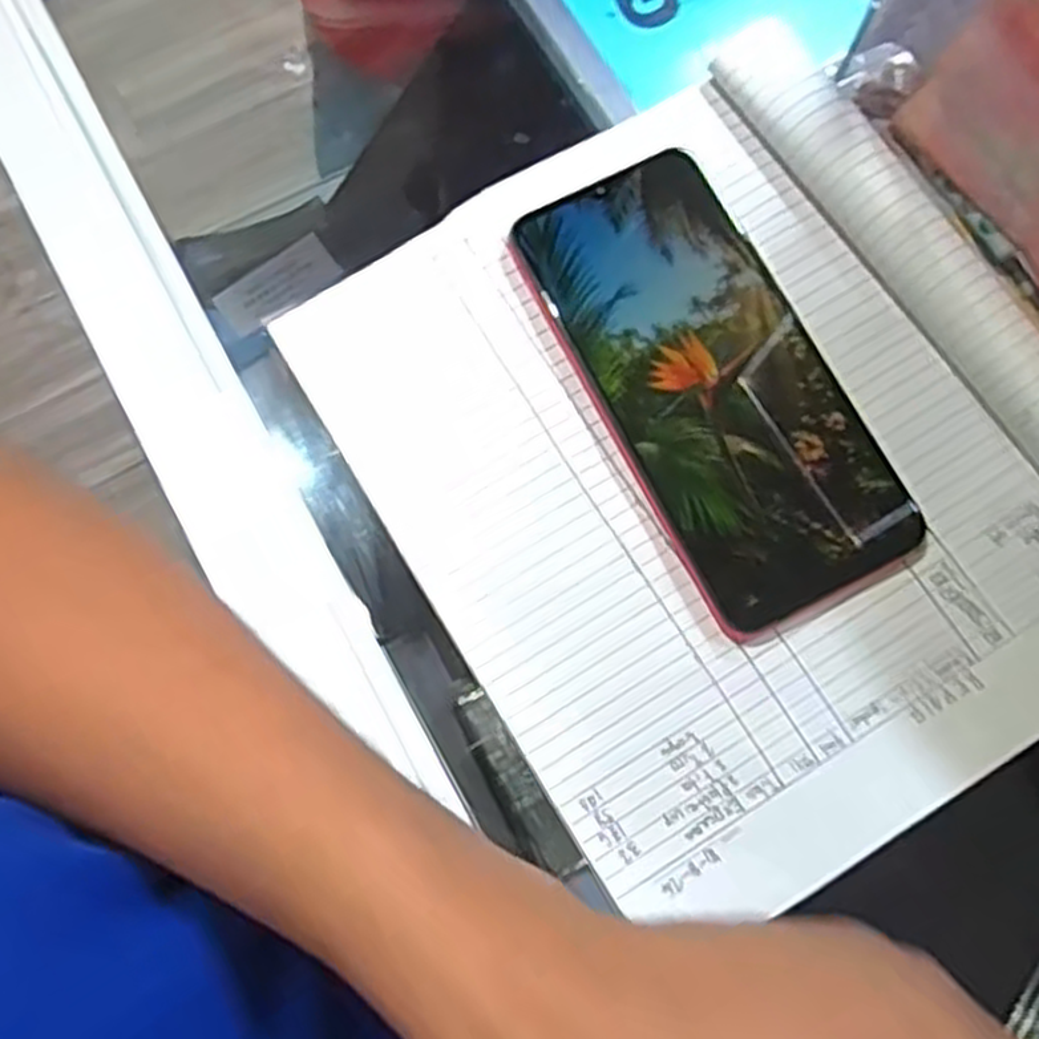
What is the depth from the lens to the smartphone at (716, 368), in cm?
32.1
